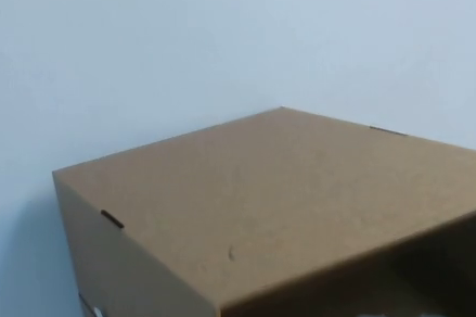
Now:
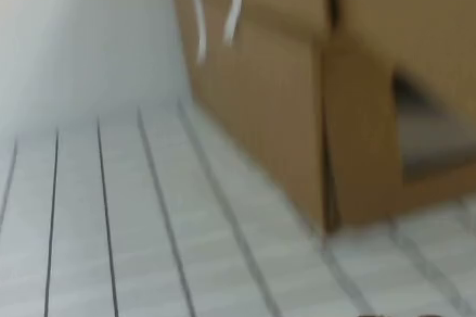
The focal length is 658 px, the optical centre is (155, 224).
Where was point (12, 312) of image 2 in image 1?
out of view
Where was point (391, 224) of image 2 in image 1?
out of view
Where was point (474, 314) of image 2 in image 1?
out of view
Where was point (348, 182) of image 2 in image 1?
out of view
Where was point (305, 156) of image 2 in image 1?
out of view
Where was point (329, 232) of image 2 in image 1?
out of view
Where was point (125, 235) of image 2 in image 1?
out of view
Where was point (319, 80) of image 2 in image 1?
out of view
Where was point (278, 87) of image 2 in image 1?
out of view
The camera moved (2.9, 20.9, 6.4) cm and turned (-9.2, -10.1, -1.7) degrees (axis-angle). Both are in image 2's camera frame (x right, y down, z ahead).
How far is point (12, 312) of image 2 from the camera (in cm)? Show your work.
In image 1: out of view, so can't triangulate
Depth ≈ 44.8 cm
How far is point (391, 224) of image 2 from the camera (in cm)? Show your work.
In image 1: out of view, so can't triangulate
Depth ≈ 43.1 cm
